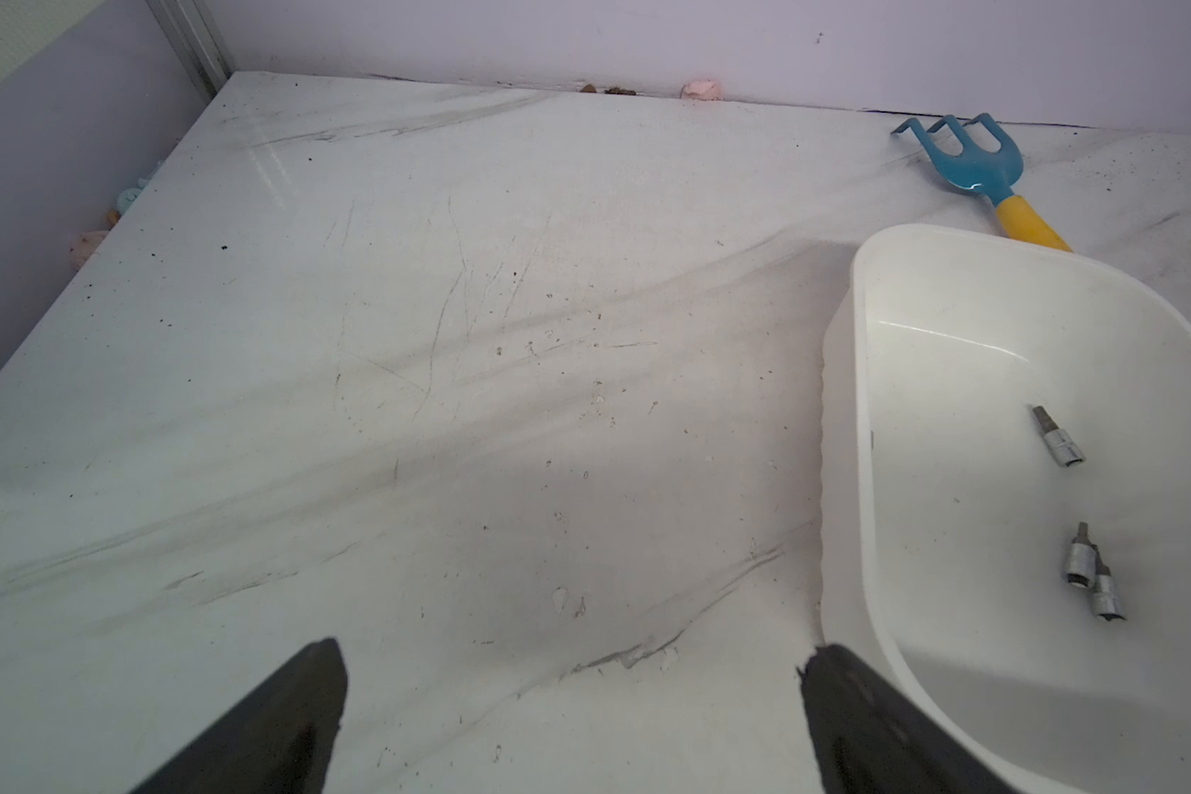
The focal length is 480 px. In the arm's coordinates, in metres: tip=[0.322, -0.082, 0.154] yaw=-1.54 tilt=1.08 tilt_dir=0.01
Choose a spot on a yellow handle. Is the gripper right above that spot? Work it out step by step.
Yellow handle: pixel (1022, 222)
Going straight down, the gripper lands at: (573, 718)
Error right in the image ≈ 0.318 m
Error up in the image ≈ 0.277 m
Image right, in the arm's axes = (cos(yaw), sin(yaw)) = (cos(-1.54), sin(-1.54)) = (0.031, -1.000)
Image up, in the arm's axes = (-sin(yaw), cos(yaw)) = (1.000, 0.031)
Move = error right × image right + error up × image up = 0.318 × (0.031, -1.000) + 0.277 × (1.000, 0.031) = (0.287, -0.309) m
Goal = tip + move = (0.322, -0.082) + (0.287, -0.309) = (0.609, -0.391) m
Length of the move = √(0.287² + (-0.309)²) = 0.422 m
Lined up (within 0.02 m)? 0.422 ≥ 0.02, so no
